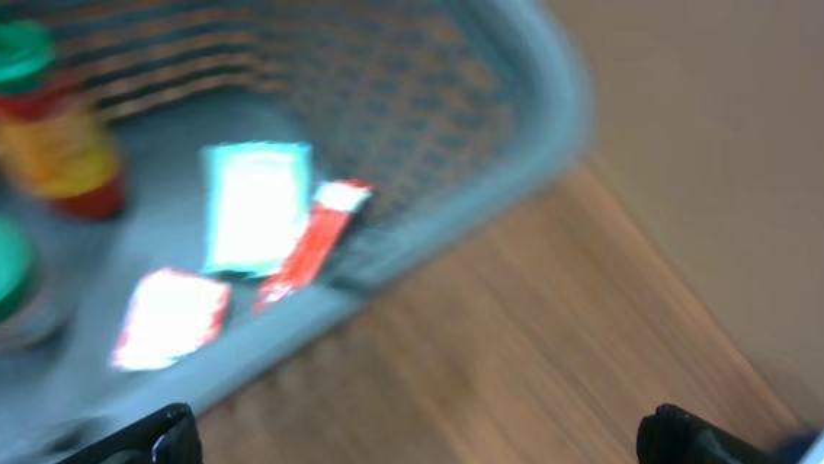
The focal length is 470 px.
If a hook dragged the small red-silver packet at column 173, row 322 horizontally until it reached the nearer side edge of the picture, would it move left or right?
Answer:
left
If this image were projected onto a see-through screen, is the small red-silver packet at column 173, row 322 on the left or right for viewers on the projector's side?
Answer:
left
